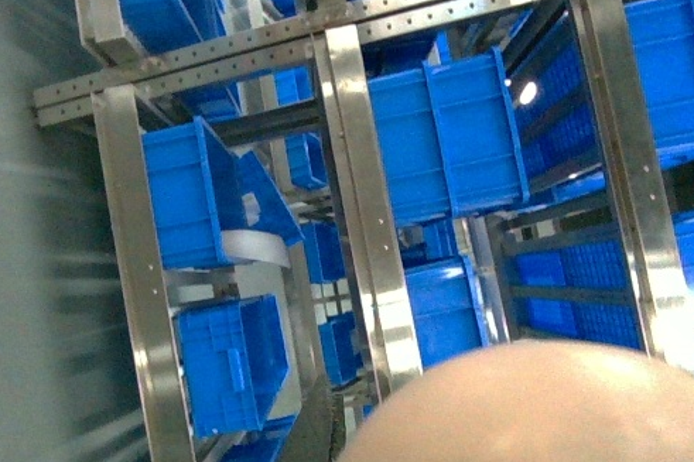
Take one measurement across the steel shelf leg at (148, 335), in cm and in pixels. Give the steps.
Actual span ≈ 9.5 cm
Edges: (130, 339), (173, 331)
Span in pixels = sqrt((173 - 130)^2 + (339 - 331)^2) = 44 px
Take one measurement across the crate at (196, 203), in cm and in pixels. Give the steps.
Actual span ≈ 33.7 cm
Edges: (183, 124), (208, 267)
Span in pixels = sqrt((208 - 183)^2 + (267 - 124)^2) = 145 px
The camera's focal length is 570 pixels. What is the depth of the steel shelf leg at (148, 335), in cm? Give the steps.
Distance = focal length * actual span / span in pixels = 570 * 9.5 / 44 = 123.1 cm
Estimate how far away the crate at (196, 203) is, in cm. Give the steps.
Distance = focal length * actual span / span in pixels = 570 * 33.7 / 145 = 132.5 cm
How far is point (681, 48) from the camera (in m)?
1.239
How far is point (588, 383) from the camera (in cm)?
6.9
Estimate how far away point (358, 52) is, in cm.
124.4
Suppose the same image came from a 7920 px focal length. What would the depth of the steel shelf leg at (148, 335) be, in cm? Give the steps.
Distance = focal length * actual span / span in pixels = 7920 * 9.5 / 44 = 1710.0 cm
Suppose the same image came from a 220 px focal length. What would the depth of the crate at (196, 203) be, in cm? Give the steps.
Distance = focal length * actual span / span in pixels = 220 * 33.7 / 145 = 51.1 cm
